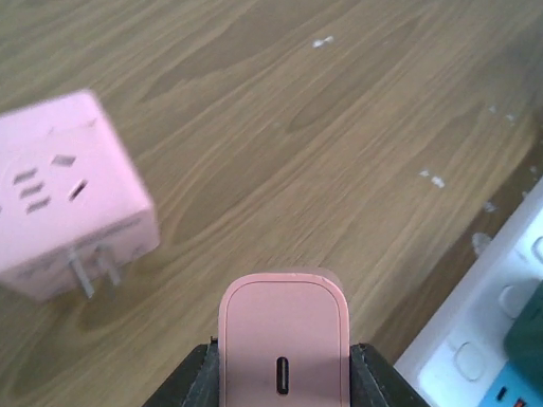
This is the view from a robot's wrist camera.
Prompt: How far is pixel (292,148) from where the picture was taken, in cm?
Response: 25.3

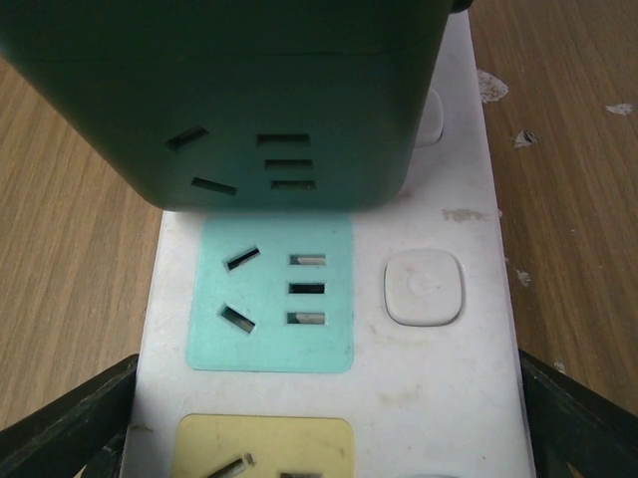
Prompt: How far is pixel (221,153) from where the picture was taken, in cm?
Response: 6.4

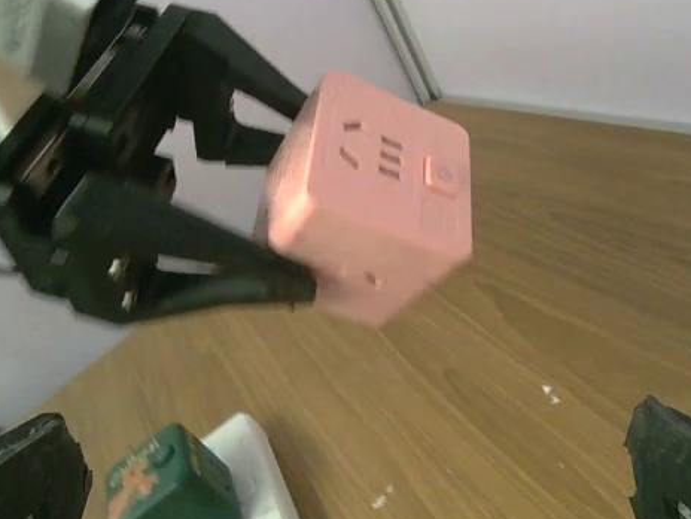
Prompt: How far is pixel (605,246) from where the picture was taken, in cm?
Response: 42.6

